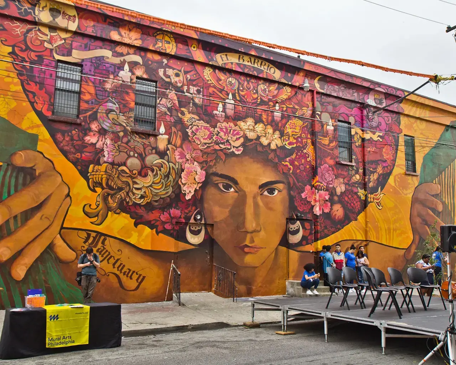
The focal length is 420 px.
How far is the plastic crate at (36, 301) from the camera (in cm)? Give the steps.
Edge pixels: (25, 301), (45, 300)
Physical size ≈ 36.4 cm
Size in pixels = √((45 − 25)² + (301 − 300)²) = 20 px
Distance from the camera = focal length × physical size ÷ size in pixels = 420 × 36.4 ÷ 20 = 764.4 cm
